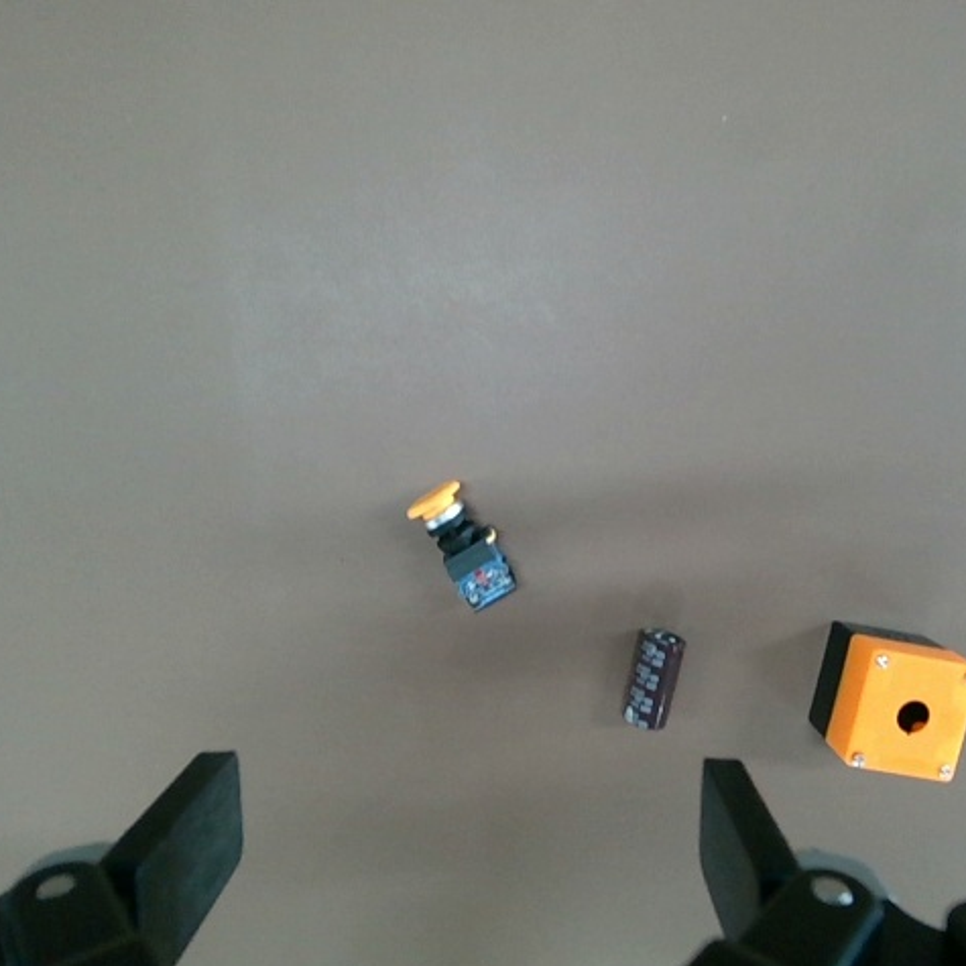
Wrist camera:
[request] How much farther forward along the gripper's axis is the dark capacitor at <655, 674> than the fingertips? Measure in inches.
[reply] 14 in
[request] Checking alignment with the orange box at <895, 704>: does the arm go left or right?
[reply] right
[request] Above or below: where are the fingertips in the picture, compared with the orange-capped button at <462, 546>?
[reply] below
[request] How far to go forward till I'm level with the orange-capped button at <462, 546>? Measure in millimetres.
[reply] 339 mm
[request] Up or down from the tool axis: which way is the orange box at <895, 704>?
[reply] down
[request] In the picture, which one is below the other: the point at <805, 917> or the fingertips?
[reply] the point at <805, 917>
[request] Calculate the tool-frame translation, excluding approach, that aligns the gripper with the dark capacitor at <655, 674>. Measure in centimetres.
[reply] 10 cm right / 10 cm down
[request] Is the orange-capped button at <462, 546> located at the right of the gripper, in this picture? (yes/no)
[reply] no
